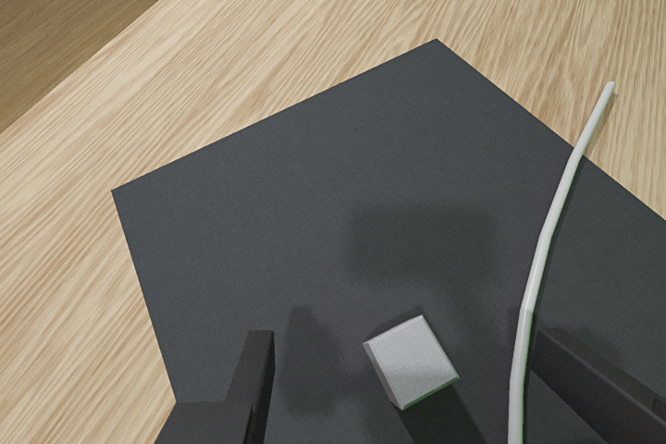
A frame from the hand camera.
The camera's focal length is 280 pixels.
Do you know how far the fingertips are from the cube at <410, 363>, in mm?
Answer:
14 mm
To line the hand up with the surface at <581, 19>, how far left or right, and how far up or down, in mm?
Answer:
right 212 mm, up 202 mm
How far is the surface at <0, 389> from me, looking through this camera, in mm?
Answer:
162 mm
How much do I need to move up or down, in my own frame, to center the gripper on the surface at <0, 389>, in mm?
Answer:
down 50 mm
Looking down the gripper's axis, how far ahead of the tips is the surface at <645, 348>, in mm?
Answer:
26 mm
How far left/right must the TCP travel to sit in line with the surface at <0, 389>, in mm?
Answer:
left 217 mm
